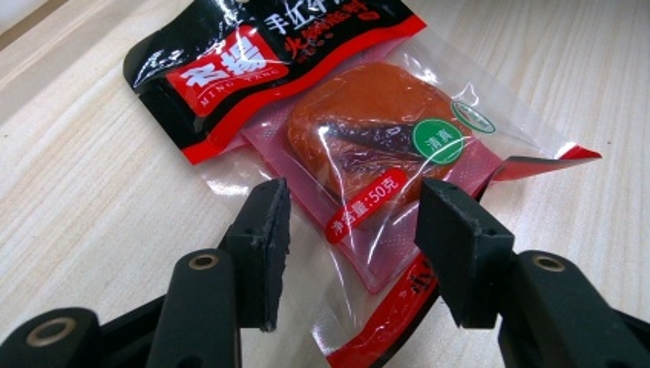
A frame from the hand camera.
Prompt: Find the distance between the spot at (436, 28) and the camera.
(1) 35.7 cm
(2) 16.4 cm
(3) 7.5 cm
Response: (2)

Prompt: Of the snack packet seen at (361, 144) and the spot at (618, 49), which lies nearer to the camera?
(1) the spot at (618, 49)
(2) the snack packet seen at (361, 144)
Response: (2)

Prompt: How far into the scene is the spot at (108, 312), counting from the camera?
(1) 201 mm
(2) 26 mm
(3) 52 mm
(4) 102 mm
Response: (4)

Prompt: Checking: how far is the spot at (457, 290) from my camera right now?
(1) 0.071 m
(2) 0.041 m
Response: (1)

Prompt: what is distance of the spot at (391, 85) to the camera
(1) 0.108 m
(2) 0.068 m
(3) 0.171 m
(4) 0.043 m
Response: (1)

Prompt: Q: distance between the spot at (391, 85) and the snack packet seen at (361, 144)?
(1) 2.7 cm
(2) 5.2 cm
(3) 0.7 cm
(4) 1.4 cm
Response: (1)

